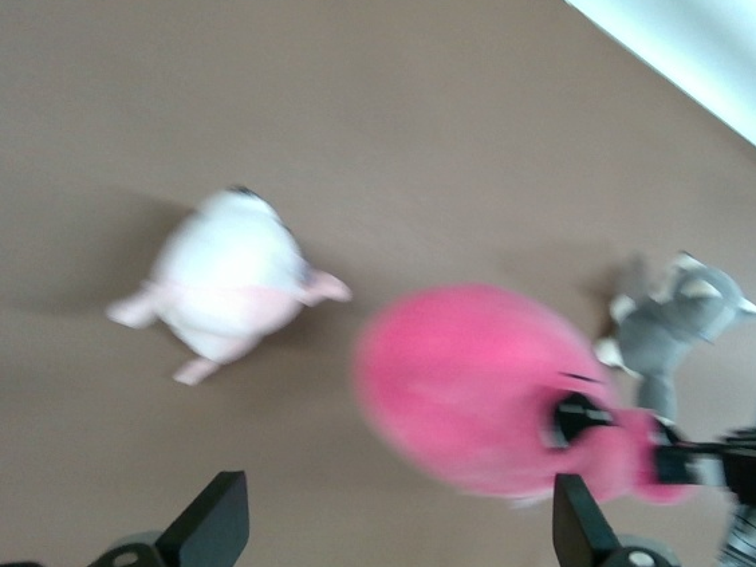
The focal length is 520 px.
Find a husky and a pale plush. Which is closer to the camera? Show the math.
Husky: at (670, 329), depth ~ 74.0 cm
Pale plush: at (229, 282), depth ~ 36.9 cm
Comparison: 36.9 < 74.0
Closer to the camera: pale plush
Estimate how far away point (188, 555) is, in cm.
11.6
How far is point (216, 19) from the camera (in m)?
0.485
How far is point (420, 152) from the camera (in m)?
0.611
